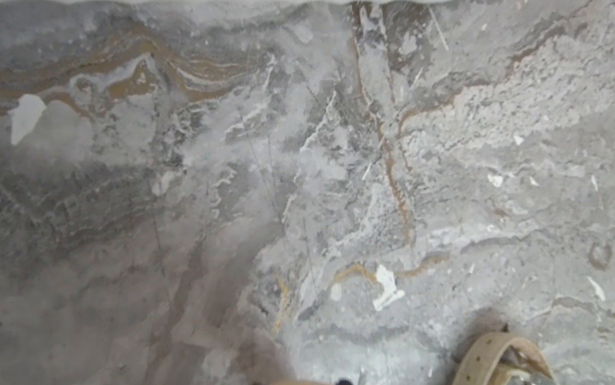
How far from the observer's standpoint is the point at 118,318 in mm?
116

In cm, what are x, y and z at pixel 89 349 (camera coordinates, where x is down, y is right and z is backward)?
(3.8, -5.8, -11.3)

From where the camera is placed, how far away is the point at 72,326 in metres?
0.112

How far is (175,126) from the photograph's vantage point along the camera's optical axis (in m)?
0.120

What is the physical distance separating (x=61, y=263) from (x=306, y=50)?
91 millimetres

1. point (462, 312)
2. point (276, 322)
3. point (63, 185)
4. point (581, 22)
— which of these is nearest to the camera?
point (63, 185)

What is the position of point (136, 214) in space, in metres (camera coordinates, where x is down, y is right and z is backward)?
(0.006, -0.048, -0.117)

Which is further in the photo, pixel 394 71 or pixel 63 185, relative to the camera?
pixel 394 71

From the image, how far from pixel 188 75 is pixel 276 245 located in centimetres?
5.5

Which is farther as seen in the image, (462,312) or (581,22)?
(581,22)

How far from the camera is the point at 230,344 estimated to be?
0.126 metres

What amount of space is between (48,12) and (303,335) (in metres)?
0.113

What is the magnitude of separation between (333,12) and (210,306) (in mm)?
96

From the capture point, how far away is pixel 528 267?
16.6 centimetres

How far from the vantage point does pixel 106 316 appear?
0.377ft

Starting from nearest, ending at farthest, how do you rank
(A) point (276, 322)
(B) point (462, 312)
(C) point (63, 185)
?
(C) point (63, 185) < (A) point (276, 322) < (B) point (462, 312)

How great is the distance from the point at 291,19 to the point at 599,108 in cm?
14.2

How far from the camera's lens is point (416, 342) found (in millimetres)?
148

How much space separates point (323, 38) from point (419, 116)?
0.043m

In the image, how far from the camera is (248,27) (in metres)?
0.127

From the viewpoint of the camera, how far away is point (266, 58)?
129 mm

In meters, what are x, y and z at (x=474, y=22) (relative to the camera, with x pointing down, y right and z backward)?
(-0.061, 0.064, -0.157)

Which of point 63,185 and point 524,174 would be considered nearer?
point 63,185
